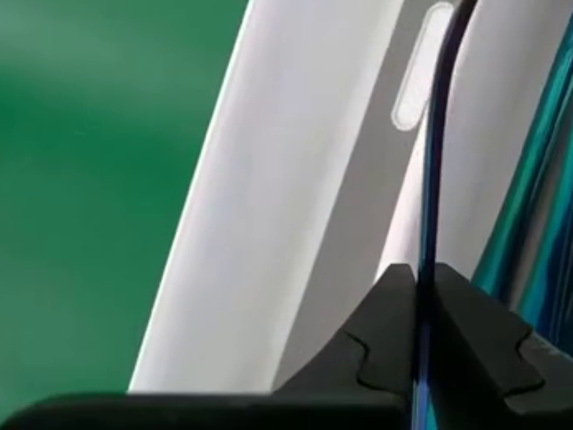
What's the range from the camera to pixel (297, 43)? Reply in plain English.
The distance from the camera to pixel (297, 43) is 15.5 cm.
What's the range from the camera to pixel (172, 303)? Reply in plain English.
The distance from the camera to pixel (172, 303) is 16.2 cm.
What's the range from the camera to pixel (544, 233)? Reply in plain English.
The distance from the camera to pixel (544, 233) is 12.9 cm.
